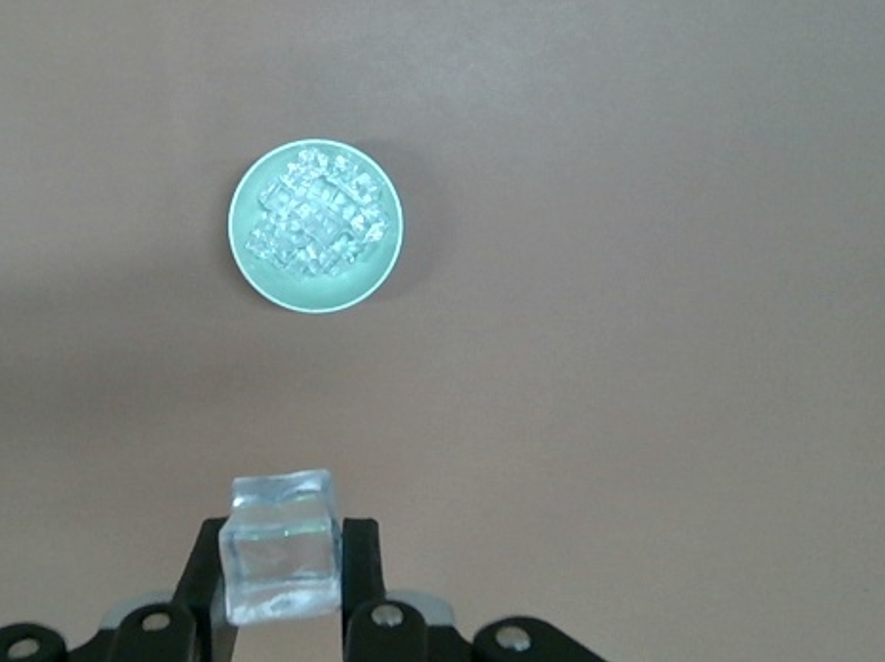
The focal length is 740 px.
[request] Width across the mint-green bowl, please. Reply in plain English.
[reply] Approximately 13.5 cm.
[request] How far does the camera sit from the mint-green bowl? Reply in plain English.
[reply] Close to 59.6 cm.
